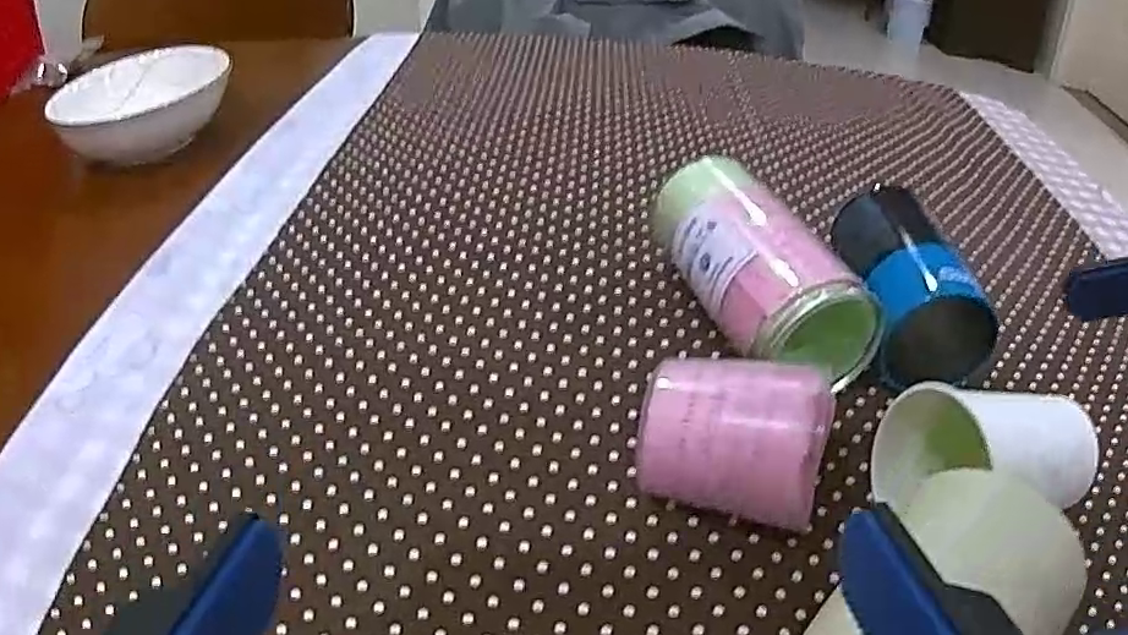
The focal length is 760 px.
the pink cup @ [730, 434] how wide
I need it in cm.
Maybe 6.7 centimetres.
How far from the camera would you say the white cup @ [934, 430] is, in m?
The depth is 0.275 metres.
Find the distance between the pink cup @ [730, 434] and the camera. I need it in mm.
The depth is 261 millimetres.
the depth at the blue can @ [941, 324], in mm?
The blue can @ [941, 324] sits about 327 millimetres away.
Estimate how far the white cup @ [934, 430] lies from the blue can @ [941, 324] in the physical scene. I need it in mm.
It's about 74 millimetres.
